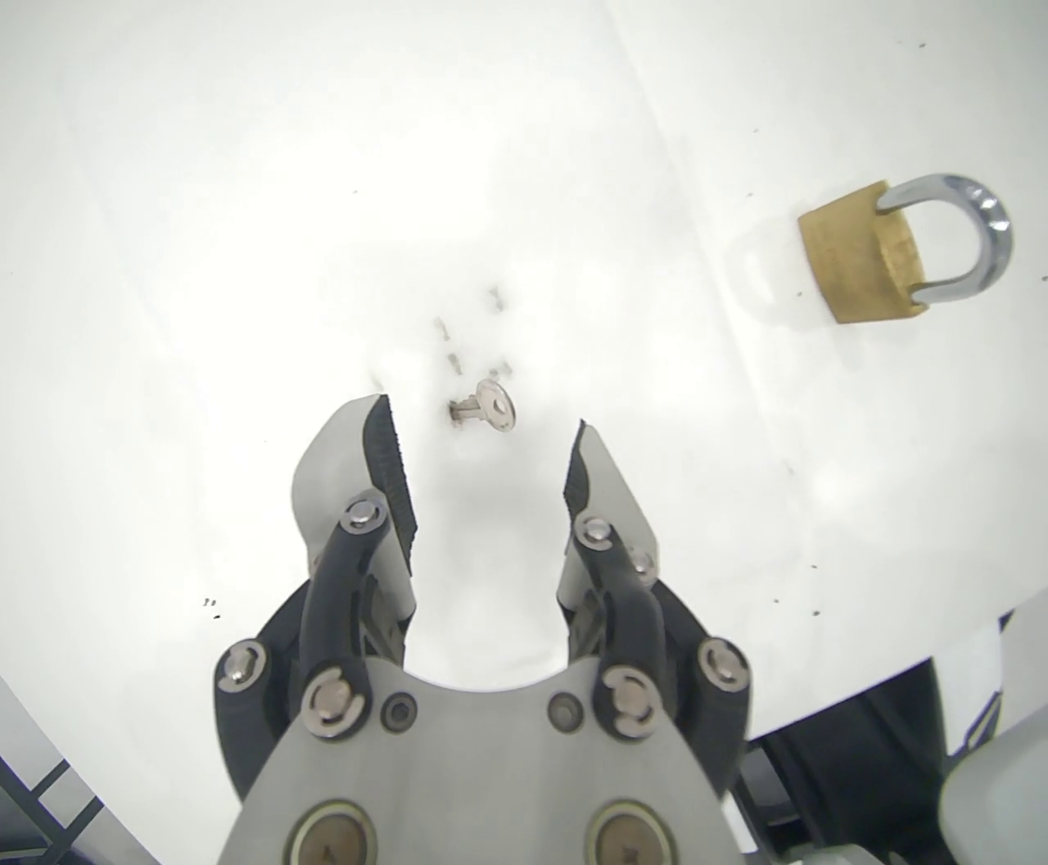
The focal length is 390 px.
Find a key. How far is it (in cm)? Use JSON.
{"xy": [491, 406], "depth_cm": 15.5}
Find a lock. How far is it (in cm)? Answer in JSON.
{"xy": [860, 263], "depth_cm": 12.4}
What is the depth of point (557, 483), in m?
0.164
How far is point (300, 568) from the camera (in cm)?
17.7
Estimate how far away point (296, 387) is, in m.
0.161
